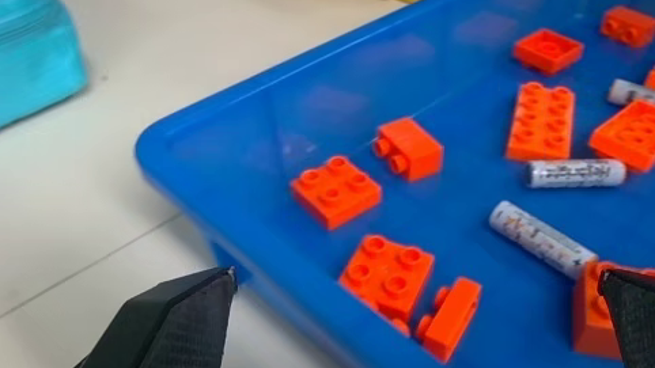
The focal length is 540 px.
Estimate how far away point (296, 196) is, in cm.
24.9
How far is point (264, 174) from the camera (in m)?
0.239
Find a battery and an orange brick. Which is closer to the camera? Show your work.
Battery: at (519, 226), depth ~ 22.9 cm
Orange brick: at (643, 131), depth ~ 27.5 cm
Comparison: 22.9 < 27.5
Closer: battery
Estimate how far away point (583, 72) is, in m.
0.334
